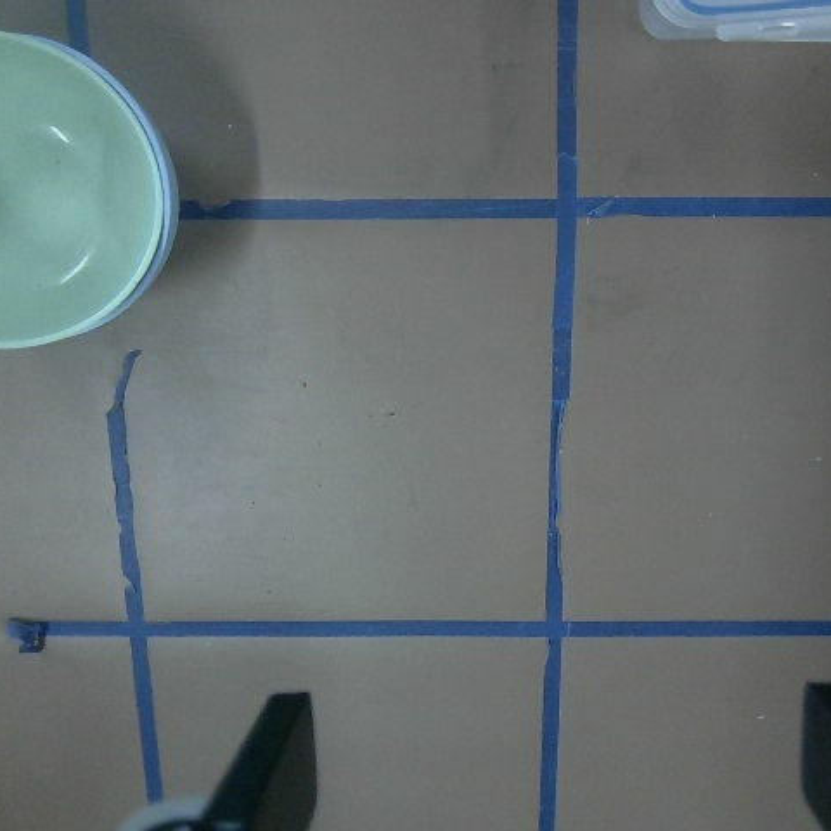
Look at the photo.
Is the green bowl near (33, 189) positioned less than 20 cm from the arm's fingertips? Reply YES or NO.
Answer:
NO
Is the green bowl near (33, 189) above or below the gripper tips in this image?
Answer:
above
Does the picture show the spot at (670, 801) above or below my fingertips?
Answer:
below
